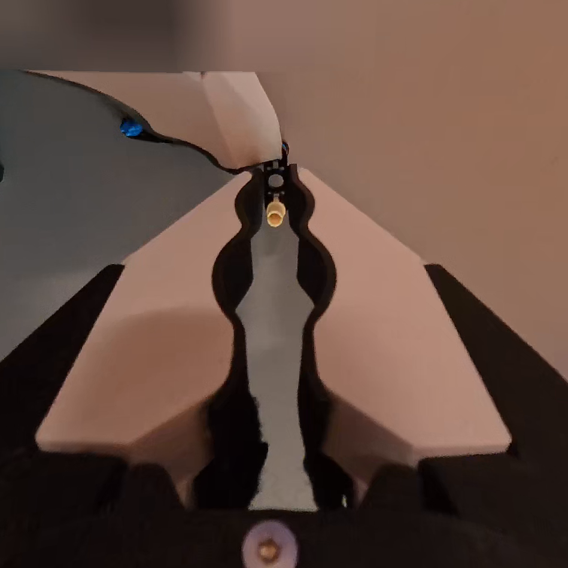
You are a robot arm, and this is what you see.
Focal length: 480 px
As for pixel (317, 144) and pixel (366, 388), the farther away is pixel (317, 144).
As for pixel (113, 243) and pixel (171, 528), the farther away is pixel (113, 243).
As for pixel (314, 218) and pixel (417, 395), the farther away is pixel (314, 218).
The distance from pixel (317, 144) to pixel (452, 337) is 10.2 centimeters.
The straight-line distance between pixel (113, 243) and pixel (366, 388) is 13.1 centimeters.
The distance between the lens and pixel (452, 337) is 8.2 centimeters.
